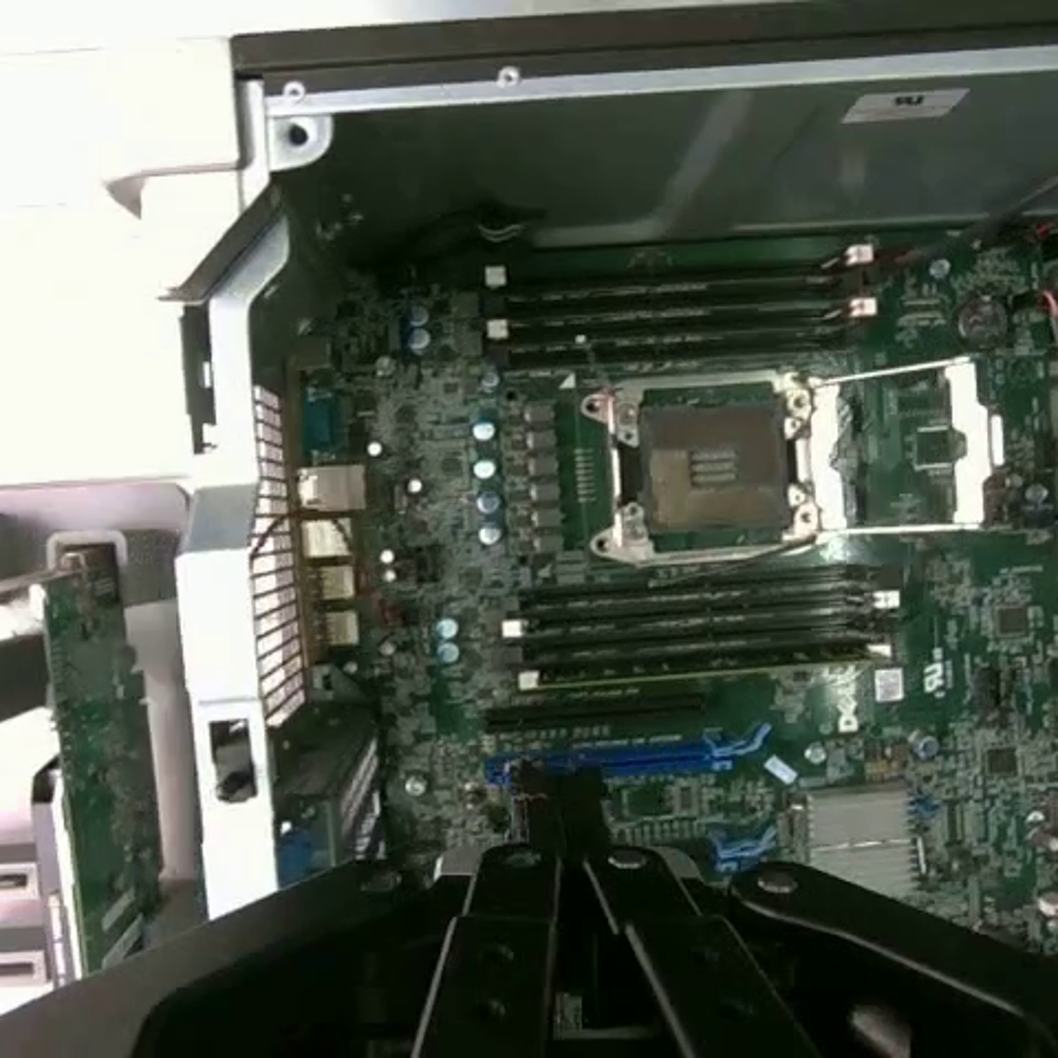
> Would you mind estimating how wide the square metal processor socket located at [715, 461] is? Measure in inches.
~2.3 inches.
